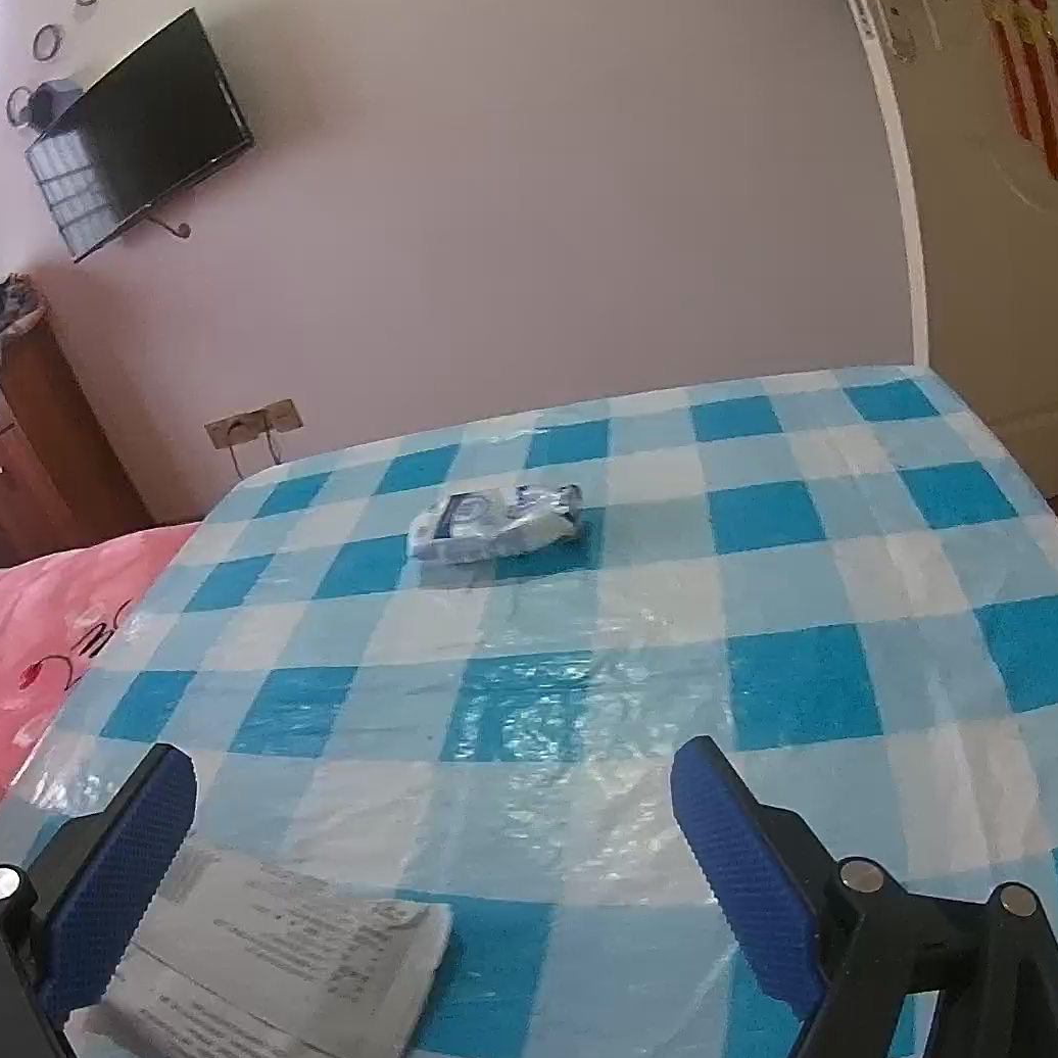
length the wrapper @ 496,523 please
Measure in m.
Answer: ~0.095 metres
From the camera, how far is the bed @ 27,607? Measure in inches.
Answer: ~32.2 inches
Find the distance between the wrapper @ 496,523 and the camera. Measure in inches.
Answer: ~12.7 inches
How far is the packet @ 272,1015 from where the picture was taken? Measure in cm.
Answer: ~14.7 centimetres
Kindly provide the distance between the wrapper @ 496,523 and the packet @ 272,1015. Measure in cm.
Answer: ~24.8 centimetres
